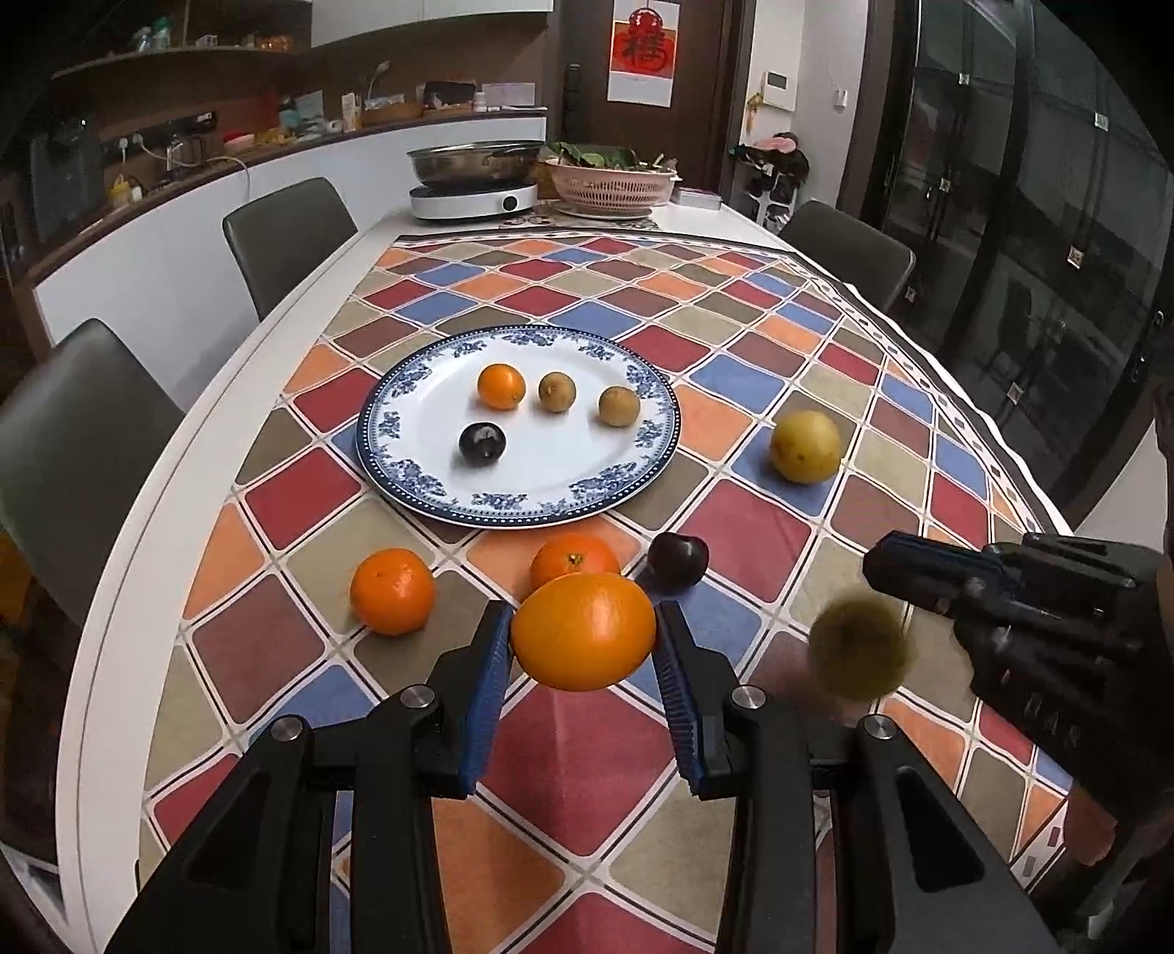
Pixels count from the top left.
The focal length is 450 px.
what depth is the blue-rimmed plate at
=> 25.4 cm.
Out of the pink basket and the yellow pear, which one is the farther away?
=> The pink basket.
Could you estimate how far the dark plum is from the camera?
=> 25.6 cm.
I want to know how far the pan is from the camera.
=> 60.9 cm.
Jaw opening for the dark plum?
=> 2.8 cm.
